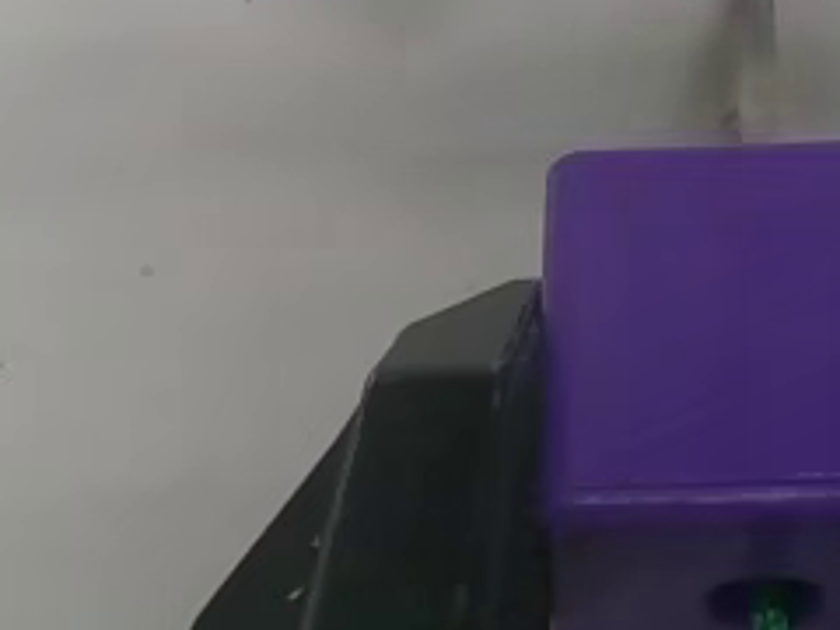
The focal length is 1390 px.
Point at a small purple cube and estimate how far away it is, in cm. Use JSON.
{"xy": [761, 407], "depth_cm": 8.4}
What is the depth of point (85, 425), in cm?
12.0
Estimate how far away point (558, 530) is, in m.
0.081
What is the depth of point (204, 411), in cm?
12.0
